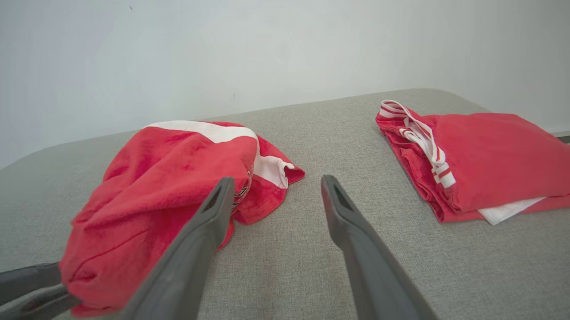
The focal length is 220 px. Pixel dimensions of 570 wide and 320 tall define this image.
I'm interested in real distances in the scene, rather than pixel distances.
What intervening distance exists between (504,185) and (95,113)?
904 millimetres

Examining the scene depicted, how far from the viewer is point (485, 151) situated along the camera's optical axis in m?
0.216

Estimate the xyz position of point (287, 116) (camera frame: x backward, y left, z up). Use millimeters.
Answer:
(-397, -4, 109)

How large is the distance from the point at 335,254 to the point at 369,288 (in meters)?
0.128

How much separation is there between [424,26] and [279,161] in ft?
1.879

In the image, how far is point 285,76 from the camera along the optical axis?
585 millimetres

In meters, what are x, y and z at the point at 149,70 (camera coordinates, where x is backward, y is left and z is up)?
(-0.570, 0.362, 0.282)

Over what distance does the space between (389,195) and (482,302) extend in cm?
10.6

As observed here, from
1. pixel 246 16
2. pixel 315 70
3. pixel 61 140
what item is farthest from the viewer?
pixel 61 140

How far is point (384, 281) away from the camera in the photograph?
6.2 centimetres

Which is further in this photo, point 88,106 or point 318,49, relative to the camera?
point 88,106

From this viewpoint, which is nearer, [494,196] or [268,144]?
[494,196]

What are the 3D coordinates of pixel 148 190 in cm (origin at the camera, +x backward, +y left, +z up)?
(-16.1, 10.2, -1.0)

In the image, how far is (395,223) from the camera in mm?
196

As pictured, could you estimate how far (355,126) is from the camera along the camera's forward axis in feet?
1.072

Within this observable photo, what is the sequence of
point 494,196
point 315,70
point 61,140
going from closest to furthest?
1. point 494,196
2. point 315,70
3. point 61,140

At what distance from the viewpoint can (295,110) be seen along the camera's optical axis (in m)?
0.425

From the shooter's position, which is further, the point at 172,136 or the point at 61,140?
the point at 61,140

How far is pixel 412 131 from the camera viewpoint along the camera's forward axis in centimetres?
25.8

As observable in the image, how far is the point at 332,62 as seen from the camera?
56.7 cm

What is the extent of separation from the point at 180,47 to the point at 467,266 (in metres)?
0.682

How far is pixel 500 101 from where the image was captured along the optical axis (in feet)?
2.042

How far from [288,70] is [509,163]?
1.661ft
